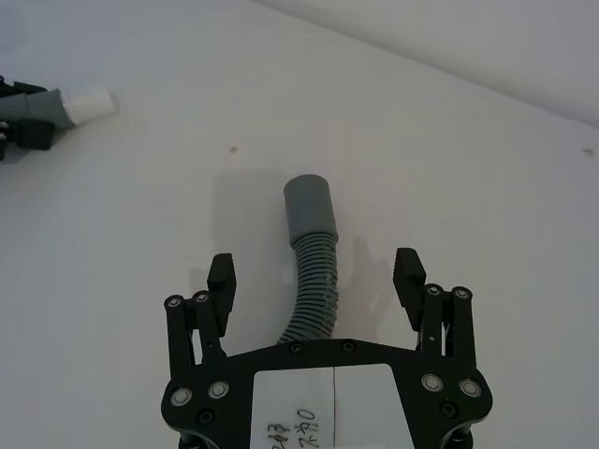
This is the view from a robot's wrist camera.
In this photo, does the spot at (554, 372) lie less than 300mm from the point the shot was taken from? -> yes
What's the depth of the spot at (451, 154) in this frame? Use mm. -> approximately 288mm
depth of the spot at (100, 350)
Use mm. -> approximately 213mm
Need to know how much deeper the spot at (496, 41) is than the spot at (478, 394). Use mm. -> approximately 215mm
